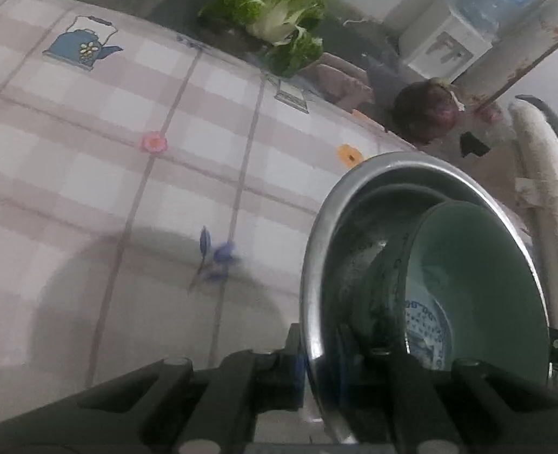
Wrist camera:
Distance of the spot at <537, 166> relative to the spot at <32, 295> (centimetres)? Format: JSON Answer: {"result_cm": 75.6}
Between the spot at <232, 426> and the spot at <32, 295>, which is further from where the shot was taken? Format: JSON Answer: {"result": "spot at <32, 295>"}
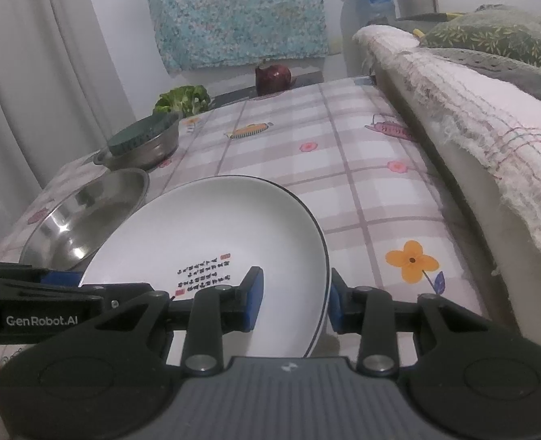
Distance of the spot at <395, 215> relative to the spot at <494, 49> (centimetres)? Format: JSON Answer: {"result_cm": 34.0}
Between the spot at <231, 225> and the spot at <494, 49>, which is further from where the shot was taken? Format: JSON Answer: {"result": "spot at <494, 49>"}
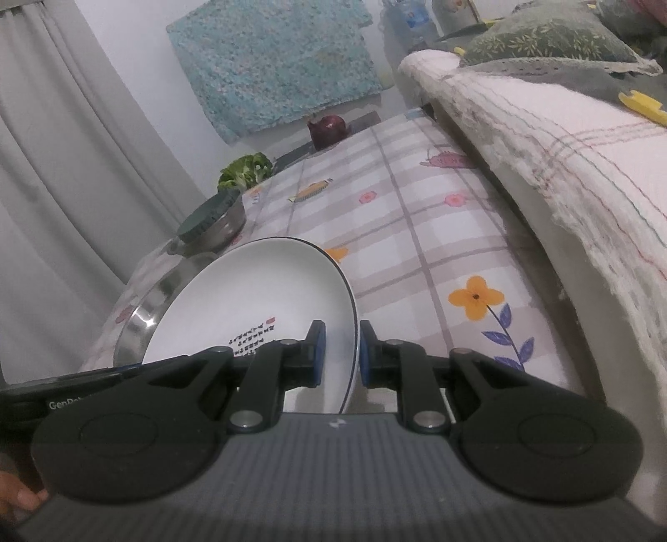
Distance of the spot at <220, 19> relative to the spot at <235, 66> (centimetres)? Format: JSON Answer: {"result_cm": 40.1}
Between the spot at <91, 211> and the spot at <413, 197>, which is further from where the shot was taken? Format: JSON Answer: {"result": "spot at <91, 211>"}
